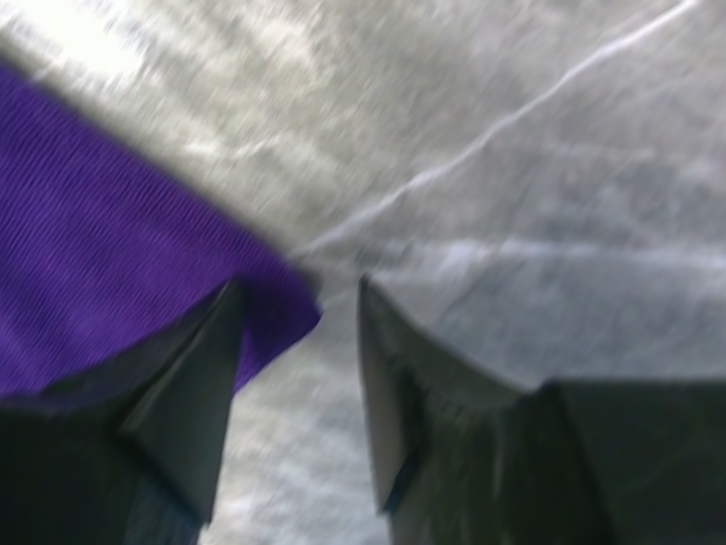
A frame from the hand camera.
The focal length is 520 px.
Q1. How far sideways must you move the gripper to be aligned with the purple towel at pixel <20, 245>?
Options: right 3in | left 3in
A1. left 3in

